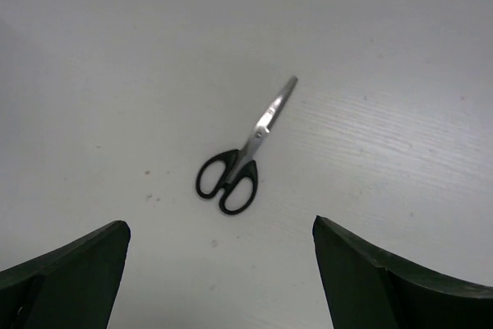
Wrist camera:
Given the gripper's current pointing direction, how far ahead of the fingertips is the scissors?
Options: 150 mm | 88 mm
150 mm
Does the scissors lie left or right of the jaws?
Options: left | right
right
